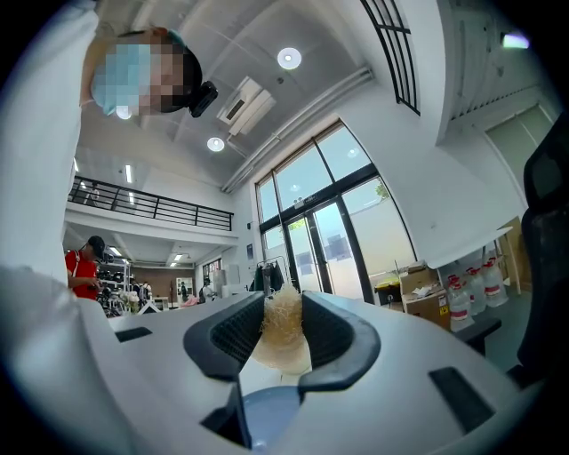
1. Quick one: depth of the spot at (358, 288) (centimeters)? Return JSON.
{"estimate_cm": 211.9}
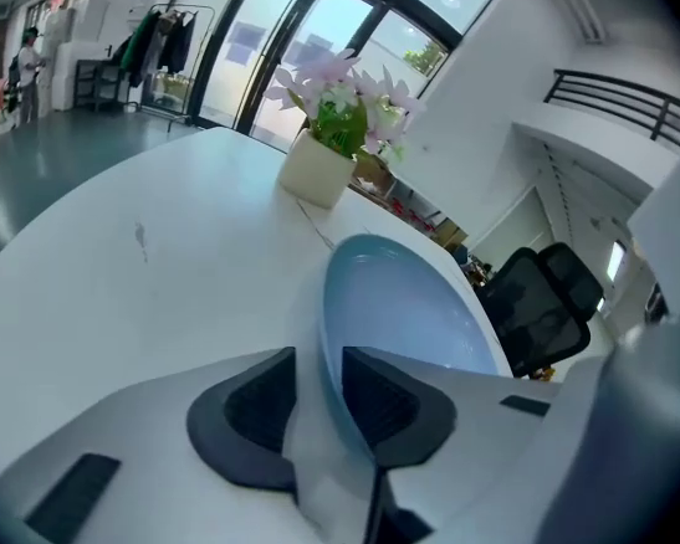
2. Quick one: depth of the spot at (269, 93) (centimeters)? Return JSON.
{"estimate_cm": 18.1}
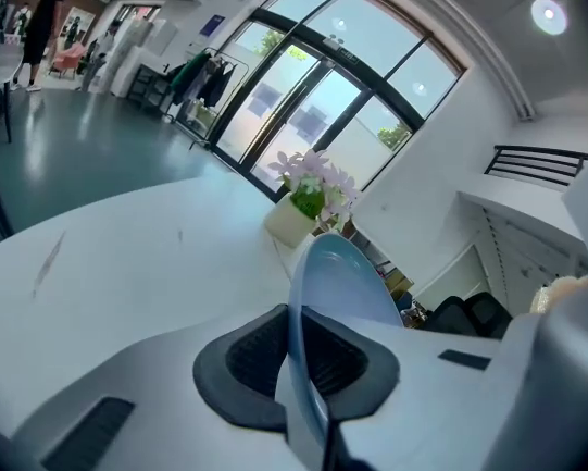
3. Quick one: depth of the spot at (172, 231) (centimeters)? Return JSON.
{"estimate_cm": 18.1}
